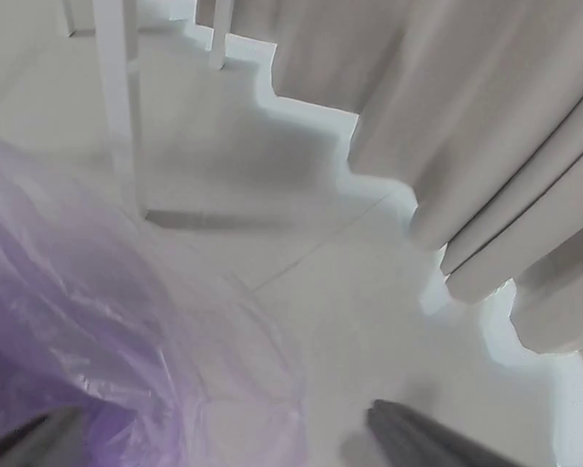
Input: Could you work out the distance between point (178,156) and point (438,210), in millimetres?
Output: Roughly 383 millimetres in a straight line.
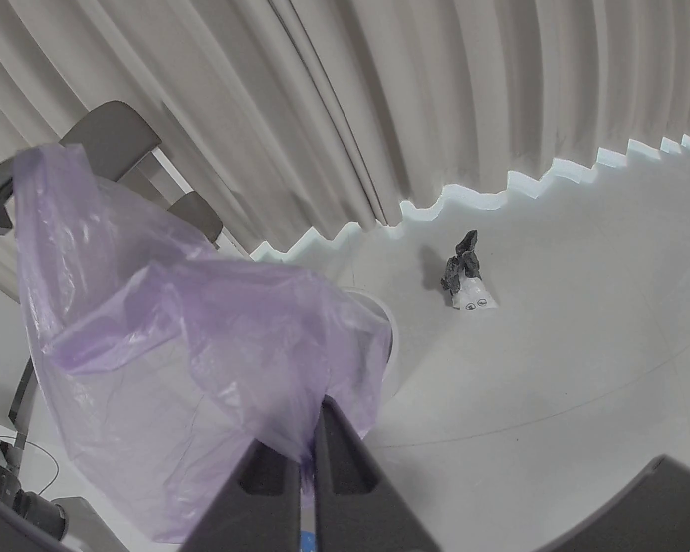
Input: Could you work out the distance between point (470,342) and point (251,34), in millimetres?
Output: Roughly 941 millimetres in a straight line.
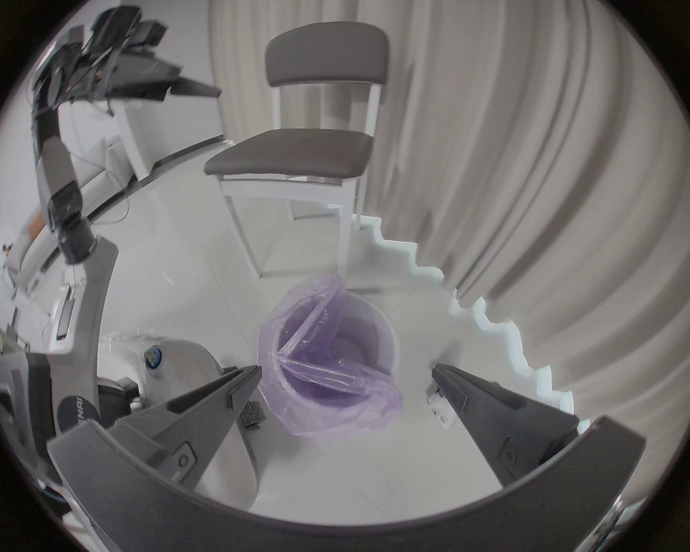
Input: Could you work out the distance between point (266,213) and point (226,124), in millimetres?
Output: Roughly 1936 millimetres in a straight line.
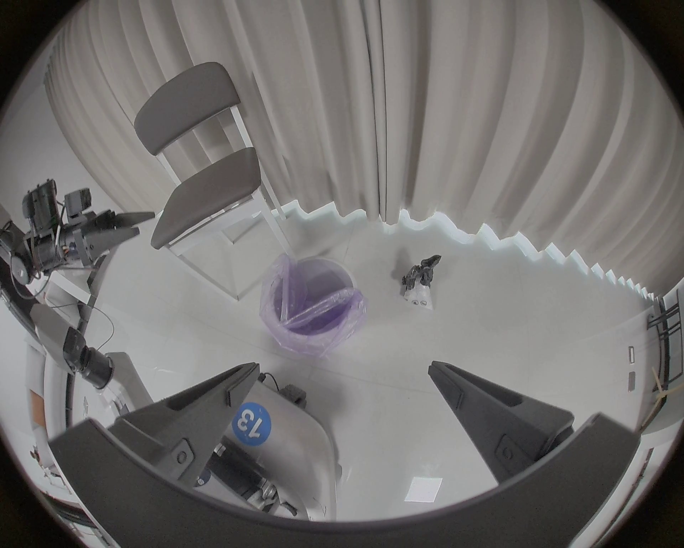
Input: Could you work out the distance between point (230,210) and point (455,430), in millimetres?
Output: Roughly 937 millimetres in a straight line.
